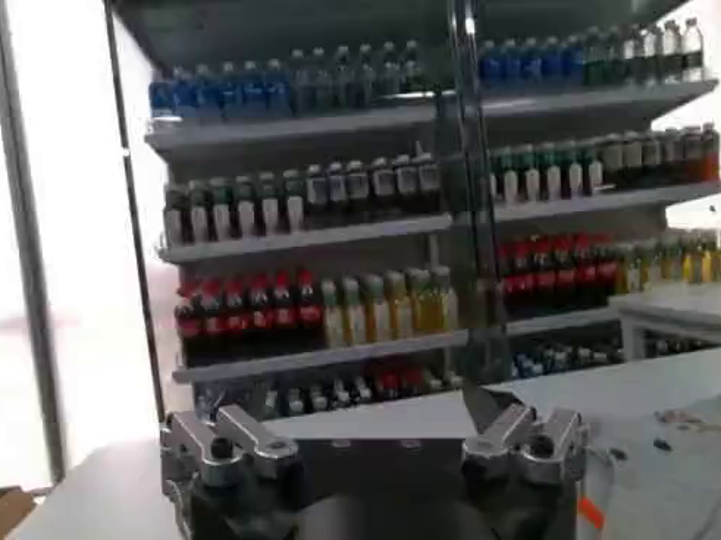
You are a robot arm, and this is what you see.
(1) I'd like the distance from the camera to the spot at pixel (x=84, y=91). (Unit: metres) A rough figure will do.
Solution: Its depth is about 1.94 metres.
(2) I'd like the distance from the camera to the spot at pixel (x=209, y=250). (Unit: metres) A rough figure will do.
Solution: Its depth is about 1.42 metres.
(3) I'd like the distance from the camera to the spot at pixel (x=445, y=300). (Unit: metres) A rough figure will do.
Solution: Its depth is about 1.51 metres.
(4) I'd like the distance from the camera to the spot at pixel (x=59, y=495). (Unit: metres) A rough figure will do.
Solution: Its depth is about 0.52 metres.
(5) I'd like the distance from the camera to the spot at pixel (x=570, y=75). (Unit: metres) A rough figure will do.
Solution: Its depth is about 1.66 metres.
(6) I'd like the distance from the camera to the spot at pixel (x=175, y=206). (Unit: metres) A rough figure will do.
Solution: Its depth is about 1.42 metres.
